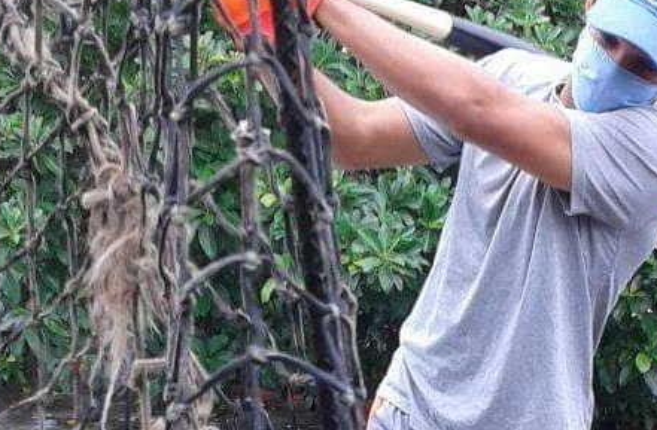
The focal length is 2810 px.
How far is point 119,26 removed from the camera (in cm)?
919

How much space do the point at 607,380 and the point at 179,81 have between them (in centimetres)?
763

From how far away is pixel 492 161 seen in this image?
15.5 feet

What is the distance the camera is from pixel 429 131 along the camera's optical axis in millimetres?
4979

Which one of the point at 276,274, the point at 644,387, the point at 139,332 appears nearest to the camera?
the point at 276,274

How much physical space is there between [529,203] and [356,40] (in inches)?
24.6

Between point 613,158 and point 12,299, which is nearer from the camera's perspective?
point 613,158

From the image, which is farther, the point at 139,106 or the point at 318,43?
the point at 318,43

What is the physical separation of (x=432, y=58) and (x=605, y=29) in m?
0.59

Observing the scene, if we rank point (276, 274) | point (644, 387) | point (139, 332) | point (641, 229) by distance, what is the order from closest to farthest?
point (276, 274), point (139, 332), point (641, 229), point (644, 387)

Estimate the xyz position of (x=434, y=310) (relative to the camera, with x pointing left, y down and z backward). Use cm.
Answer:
(-18, 16, -478)

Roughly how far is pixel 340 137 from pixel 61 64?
0.62 metres

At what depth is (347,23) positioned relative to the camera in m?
4.04

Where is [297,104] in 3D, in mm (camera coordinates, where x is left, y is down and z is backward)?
(34, -119, -3052)

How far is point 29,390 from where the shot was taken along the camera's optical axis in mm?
15494

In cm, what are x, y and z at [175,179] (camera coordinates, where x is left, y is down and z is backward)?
(17, -4, -317)

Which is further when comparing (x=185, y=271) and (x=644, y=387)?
(x=644, y=387)

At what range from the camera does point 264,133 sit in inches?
118

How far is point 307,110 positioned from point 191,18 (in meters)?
0.21

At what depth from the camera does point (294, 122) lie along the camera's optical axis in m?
3.08

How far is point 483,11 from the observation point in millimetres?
10073

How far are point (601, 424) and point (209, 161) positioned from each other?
534cm

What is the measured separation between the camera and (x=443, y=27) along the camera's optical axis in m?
4.95
